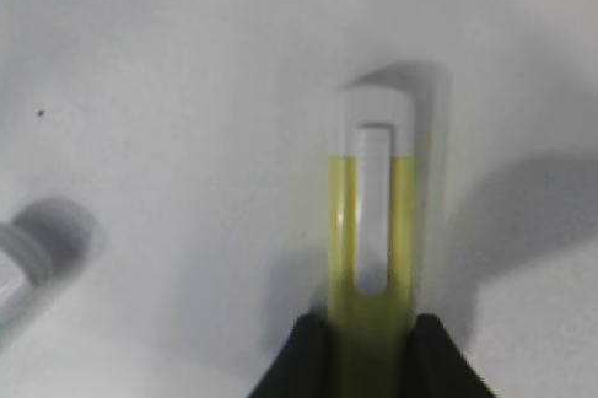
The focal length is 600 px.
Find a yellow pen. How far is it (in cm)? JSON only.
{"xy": [371, 152], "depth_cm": 10.8}
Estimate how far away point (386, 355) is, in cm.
11.1
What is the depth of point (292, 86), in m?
0.111
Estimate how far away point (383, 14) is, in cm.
10.9
